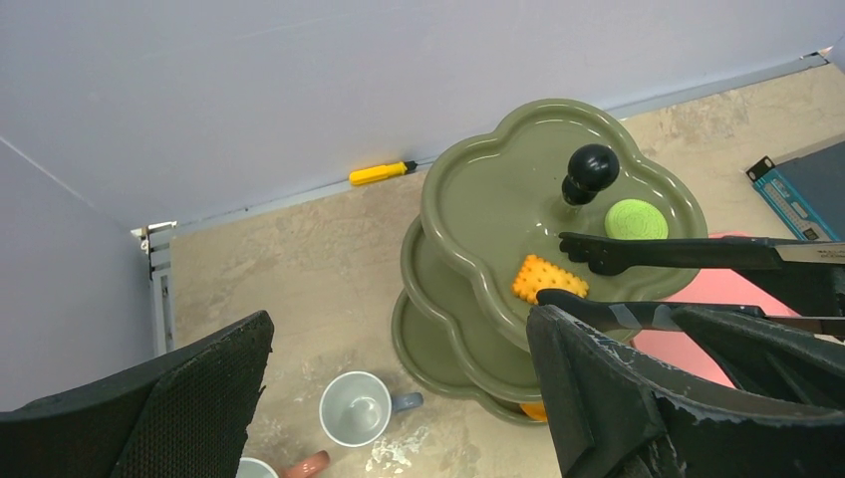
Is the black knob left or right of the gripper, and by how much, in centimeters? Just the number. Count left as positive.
-10.5
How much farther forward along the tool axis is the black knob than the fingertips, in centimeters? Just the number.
12.3
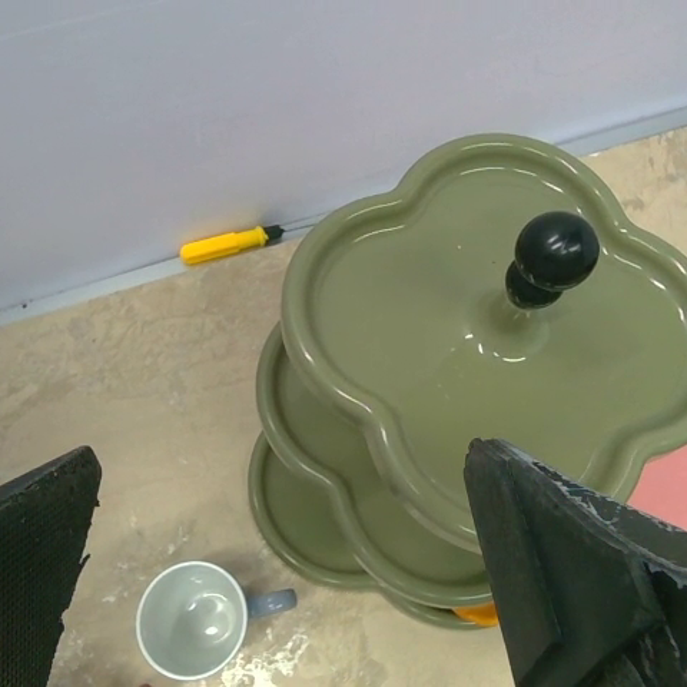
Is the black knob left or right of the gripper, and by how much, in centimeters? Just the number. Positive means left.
-9.2
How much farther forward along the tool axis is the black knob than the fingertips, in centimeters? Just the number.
9.3
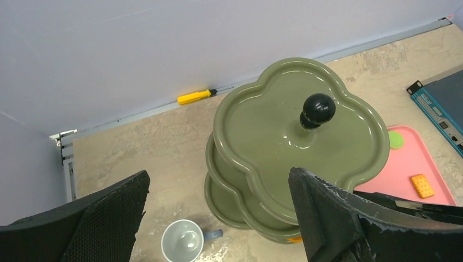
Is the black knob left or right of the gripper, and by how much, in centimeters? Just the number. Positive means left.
-8.7
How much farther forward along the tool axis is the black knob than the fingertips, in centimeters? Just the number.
8.5
